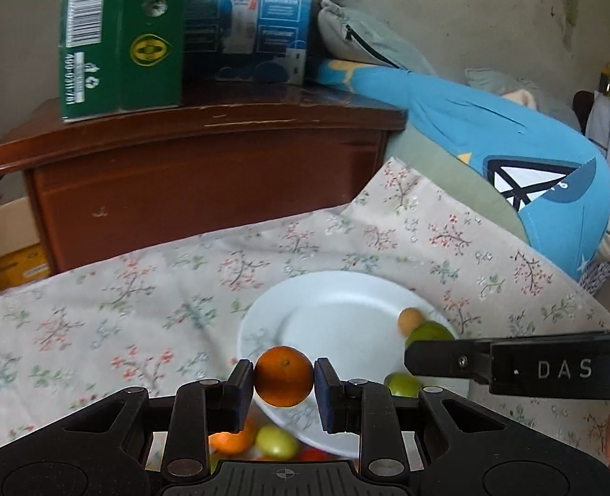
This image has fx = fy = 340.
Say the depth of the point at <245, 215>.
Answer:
16 inches.
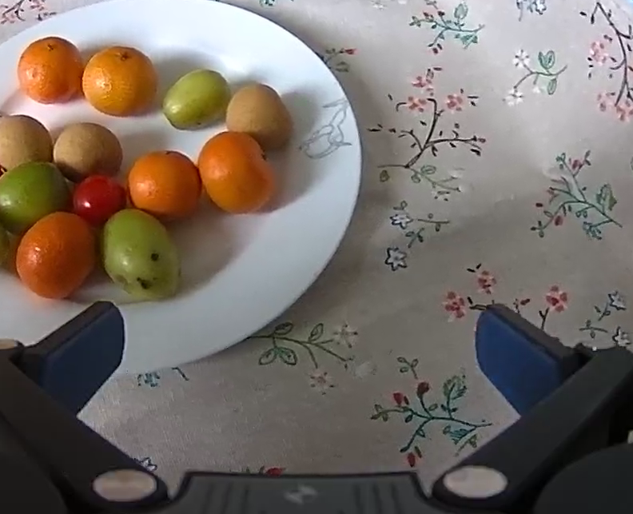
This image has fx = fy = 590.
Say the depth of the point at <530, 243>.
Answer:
10 inches.
